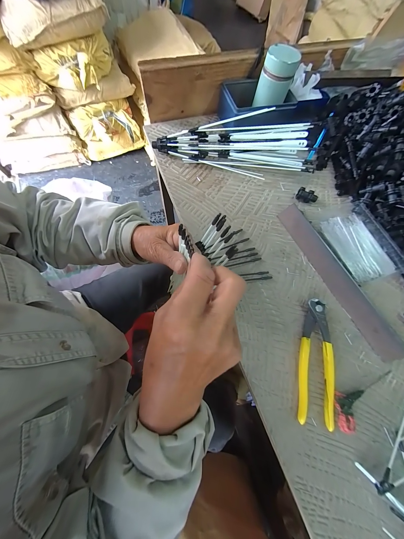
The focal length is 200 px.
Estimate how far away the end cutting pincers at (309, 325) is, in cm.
28.3
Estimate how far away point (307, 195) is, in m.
0.377
